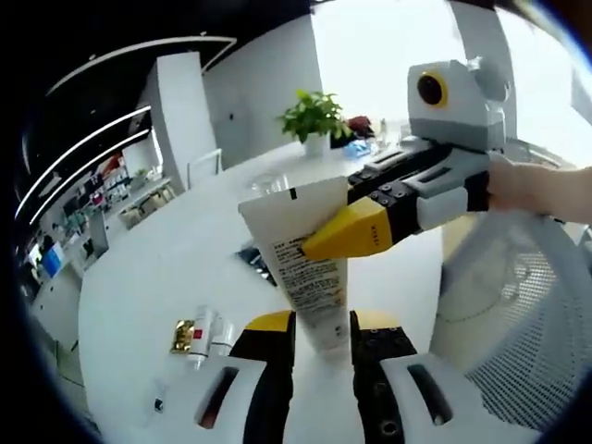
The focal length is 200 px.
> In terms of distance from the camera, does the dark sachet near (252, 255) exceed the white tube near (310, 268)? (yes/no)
Yes
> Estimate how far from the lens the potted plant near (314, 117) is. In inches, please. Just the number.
33.8
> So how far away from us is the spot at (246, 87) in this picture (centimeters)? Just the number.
217.3
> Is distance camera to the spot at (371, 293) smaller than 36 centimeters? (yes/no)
Yes
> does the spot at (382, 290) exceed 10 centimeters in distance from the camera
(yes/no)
Yes
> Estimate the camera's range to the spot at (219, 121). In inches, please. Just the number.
104.3
